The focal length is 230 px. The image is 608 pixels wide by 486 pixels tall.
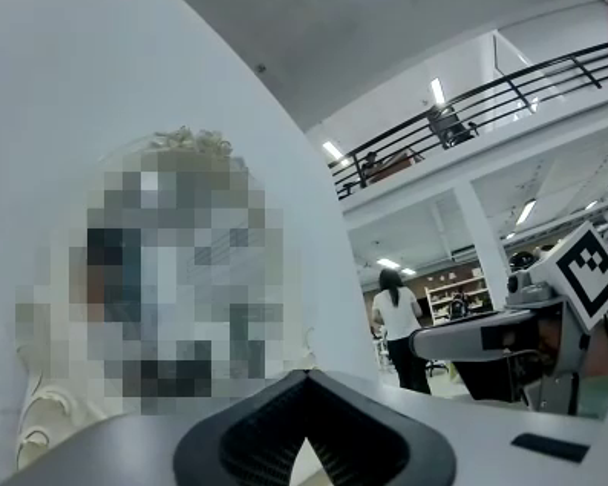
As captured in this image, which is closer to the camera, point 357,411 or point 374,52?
point 357,411

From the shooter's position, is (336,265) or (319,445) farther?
(336,265)

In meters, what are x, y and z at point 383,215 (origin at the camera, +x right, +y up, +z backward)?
(1.102, 0.388, -3.103)

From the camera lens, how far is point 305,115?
429.2 centimetres

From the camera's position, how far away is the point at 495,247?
7.100ft

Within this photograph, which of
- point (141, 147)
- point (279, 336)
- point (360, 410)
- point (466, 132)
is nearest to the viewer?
point (360, 410)

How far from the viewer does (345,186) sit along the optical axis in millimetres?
3778

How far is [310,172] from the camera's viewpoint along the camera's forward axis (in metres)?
1.16

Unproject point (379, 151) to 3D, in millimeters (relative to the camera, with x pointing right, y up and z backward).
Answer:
(1195, 1479, -3488)

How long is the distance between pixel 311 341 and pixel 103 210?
0.57 m

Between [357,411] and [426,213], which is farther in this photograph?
[426,213]

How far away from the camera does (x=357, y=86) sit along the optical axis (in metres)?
3.82

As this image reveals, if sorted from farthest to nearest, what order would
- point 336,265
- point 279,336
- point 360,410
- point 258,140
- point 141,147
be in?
1. point 336,265
2. point 258,140
3. point 279,336
4. point 141,147
5. point 360,410

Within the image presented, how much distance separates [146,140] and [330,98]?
4.50m

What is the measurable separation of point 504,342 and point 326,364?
57.2cm

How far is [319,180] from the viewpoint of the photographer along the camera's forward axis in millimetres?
1248

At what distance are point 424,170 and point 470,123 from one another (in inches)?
52.22

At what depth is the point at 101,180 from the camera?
0.32 meters

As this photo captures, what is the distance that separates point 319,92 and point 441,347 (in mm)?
4756

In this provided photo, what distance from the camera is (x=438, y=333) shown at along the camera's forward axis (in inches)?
6.82

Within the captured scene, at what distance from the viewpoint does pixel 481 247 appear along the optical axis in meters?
2.26

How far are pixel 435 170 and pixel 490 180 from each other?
0.76m

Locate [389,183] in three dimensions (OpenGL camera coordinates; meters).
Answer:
(1.167, 0.823, -3.012)
